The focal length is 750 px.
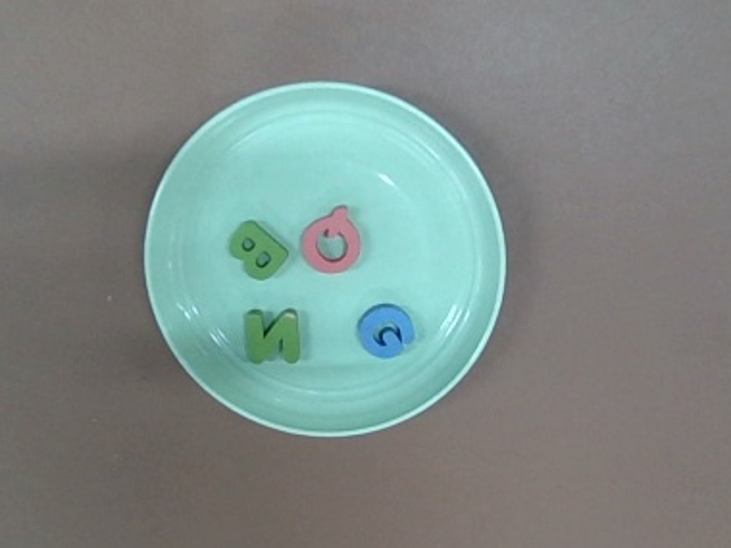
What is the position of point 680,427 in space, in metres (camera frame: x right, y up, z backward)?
(0.195, -0.095, -0.450)

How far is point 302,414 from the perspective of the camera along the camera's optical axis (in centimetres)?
44.2

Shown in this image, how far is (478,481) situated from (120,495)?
23.1cm

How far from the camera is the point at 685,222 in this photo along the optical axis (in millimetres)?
422

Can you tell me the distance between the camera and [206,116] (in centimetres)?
42.0

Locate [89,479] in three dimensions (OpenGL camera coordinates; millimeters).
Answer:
(-178, -133, -472)

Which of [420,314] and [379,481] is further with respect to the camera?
[379,481]

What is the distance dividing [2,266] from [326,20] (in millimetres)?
234

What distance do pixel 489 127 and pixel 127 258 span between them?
0.720ft

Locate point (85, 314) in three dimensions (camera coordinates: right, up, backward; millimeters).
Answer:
(-167, -25, -448)

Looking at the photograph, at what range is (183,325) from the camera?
1.417 ft

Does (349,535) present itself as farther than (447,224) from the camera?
Yes

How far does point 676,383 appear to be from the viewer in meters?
0.44

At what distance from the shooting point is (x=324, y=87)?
1.305ft

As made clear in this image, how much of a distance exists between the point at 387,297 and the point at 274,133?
4.38 inches

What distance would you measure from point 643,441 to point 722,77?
0.22 metres

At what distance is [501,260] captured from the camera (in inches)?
15.84

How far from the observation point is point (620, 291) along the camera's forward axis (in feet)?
1.42

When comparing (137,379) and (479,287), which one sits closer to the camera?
(479,287)

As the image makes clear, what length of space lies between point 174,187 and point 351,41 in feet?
0.40

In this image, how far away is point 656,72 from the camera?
1.330 ft
